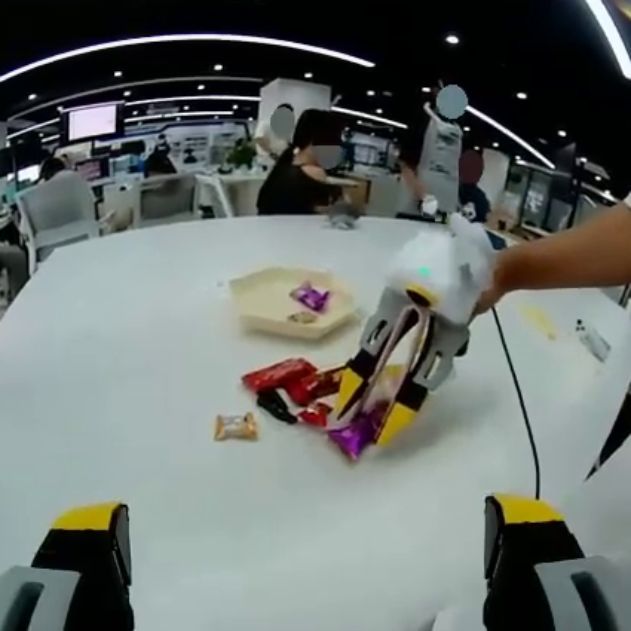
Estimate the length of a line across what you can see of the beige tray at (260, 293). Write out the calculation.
Real size ≈ 20.2 cm
Opposite edges: (233, 294), (355, 310)
Size in pixels = √((355 − 233)² + (310 − 294)²) = 123 px
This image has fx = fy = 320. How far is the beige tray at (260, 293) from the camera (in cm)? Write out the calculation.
Distance from the camera = focal length × real size ÷ size in pixels = 320 × 20.2 ÷ 123 = 52.6 cm
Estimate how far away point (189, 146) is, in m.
4.785
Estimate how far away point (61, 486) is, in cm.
21.5
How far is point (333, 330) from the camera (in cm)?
46.5
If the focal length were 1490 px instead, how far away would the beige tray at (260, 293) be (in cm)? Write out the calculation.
Distance from the camera = focal length × real size ÷ size in pixels = 1490 × 20.2 ÷ 123 = 244.7 cm
